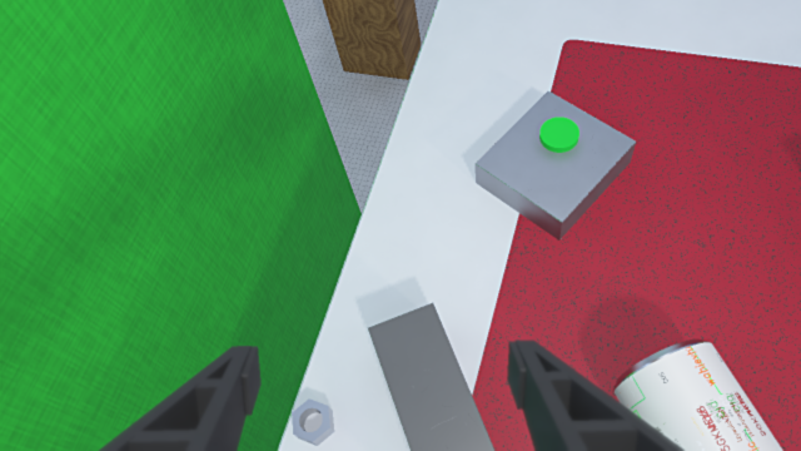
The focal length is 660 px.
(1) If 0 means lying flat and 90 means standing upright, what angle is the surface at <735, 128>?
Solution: Roughly 0°
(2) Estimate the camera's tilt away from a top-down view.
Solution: Roughly 30°
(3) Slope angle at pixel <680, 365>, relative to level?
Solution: Roughly 2°
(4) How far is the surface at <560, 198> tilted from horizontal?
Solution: Roughly 0°
